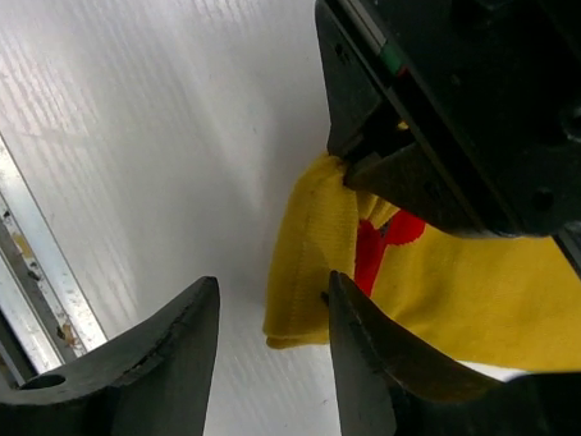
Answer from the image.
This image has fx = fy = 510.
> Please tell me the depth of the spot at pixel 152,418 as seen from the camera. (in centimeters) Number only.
7.8
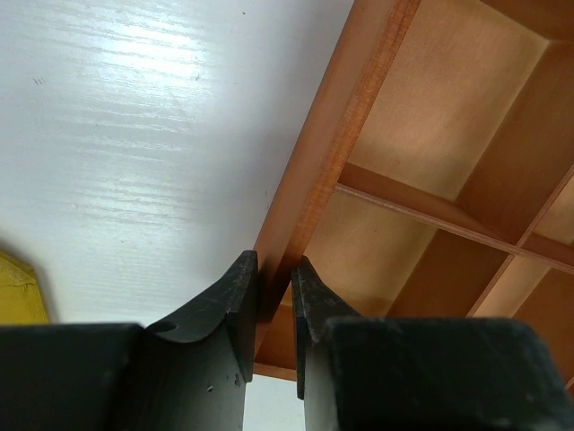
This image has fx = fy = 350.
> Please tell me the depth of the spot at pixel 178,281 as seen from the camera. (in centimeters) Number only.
18.2
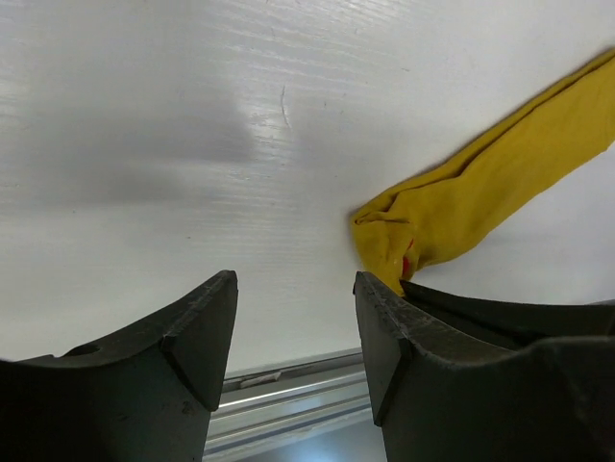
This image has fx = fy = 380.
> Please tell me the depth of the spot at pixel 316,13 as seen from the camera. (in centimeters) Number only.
15.1
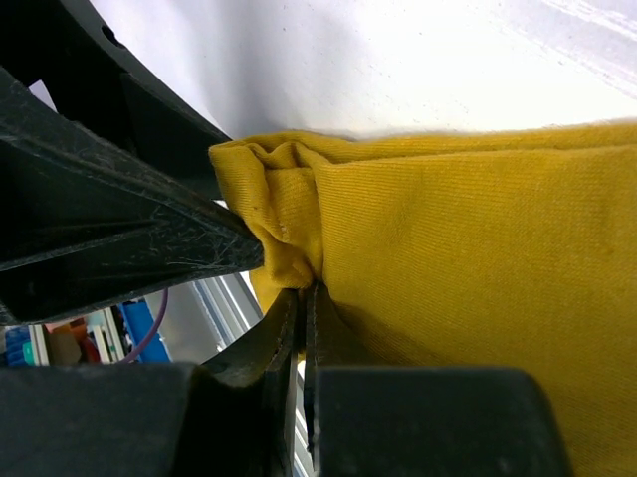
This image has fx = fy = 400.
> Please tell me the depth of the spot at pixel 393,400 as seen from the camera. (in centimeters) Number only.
3.2
